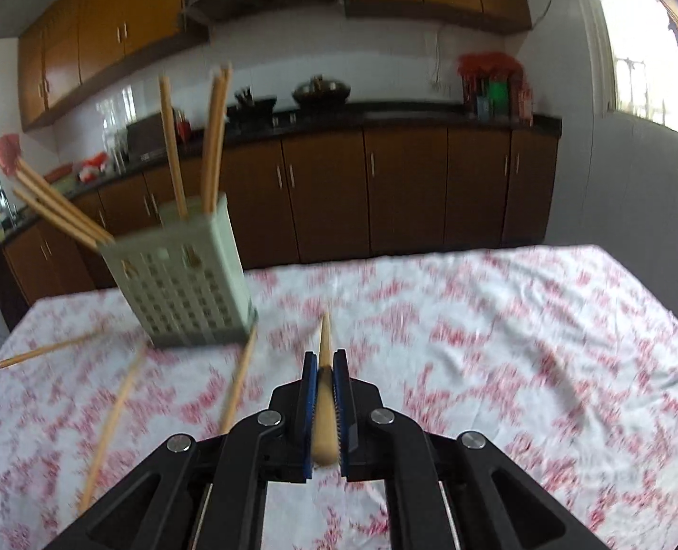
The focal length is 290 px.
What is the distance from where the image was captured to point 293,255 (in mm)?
1485

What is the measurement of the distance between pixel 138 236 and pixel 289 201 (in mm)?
1172

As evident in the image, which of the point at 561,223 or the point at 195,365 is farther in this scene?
the point at 561,223

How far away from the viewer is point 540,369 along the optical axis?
0.22 meters

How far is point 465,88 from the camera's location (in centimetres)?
143.5

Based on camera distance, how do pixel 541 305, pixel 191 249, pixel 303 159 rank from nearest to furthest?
pixel 191 249, pixel 541 305, pixel 303 159

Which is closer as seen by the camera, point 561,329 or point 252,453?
point 252,453

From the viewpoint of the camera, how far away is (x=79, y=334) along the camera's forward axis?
29.8cm

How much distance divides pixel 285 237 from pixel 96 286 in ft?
4.59

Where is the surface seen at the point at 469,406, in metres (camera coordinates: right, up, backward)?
(0.105, -0.103, -0.201)

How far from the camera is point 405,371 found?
24.3cm

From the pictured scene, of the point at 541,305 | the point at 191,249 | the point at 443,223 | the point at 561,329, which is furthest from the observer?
the point at 443,223

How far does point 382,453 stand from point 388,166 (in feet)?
4.39

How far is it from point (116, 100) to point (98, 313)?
2.03m

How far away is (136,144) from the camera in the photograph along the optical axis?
147.4 cm

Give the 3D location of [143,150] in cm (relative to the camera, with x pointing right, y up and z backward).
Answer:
(-127.1, 83.9, -149.8)

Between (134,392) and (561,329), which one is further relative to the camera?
(561,329)

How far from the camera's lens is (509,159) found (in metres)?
1.24

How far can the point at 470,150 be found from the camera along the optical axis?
122.8cm

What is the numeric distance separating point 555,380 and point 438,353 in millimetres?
121

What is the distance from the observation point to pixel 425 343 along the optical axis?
26.8 cm

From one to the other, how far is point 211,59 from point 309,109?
0.80m

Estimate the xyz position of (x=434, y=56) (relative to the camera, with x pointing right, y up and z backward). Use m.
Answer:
(0.616, 1.377, -1.394)
